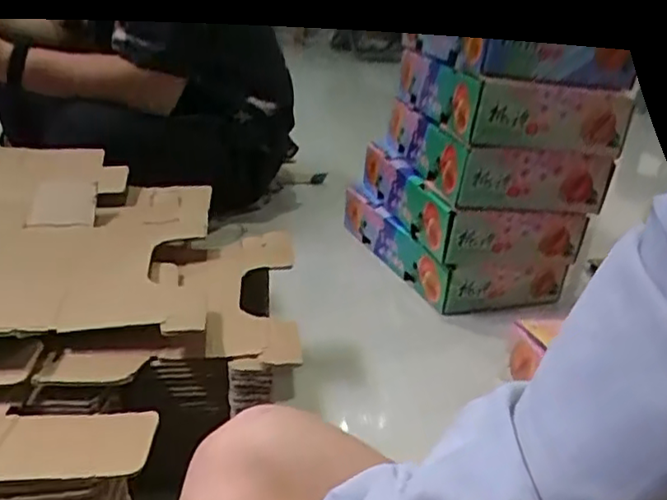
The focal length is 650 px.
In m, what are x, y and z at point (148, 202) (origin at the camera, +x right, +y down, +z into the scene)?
(-0.267, -0.068, 0.936)

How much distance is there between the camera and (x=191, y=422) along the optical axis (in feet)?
1.98

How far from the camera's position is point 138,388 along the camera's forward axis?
22.55 inches

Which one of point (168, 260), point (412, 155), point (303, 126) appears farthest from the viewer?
point (303, 126)

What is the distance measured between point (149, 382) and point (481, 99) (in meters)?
0.62

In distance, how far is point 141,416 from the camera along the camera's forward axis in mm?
480

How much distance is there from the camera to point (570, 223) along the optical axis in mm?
1048

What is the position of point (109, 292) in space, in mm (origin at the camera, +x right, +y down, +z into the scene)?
(-302, 57, 873)

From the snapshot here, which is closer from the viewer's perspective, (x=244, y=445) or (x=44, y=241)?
(x=244, y=445)

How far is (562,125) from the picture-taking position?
3.156 ft

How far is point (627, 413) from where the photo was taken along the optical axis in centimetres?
23.0

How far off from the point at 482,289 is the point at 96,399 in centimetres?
71.5

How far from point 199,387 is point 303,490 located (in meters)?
0.26

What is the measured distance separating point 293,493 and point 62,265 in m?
0.57

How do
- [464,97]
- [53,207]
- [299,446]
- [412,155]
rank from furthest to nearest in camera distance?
1. [412,155]
2. [464,97]
3. [53,207]
4. [299,446]

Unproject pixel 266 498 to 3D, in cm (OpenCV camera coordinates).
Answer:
(-3.8, 14.0, 36.3)

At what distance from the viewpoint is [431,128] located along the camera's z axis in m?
1.13

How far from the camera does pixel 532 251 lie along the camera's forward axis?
1072mm

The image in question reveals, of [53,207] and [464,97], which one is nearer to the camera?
[53,207]

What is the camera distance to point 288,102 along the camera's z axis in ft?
5.56

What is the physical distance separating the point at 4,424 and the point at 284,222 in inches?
40.75

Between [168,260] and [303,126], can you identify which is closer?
[168,260]

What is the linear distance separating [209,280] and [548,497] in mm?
605
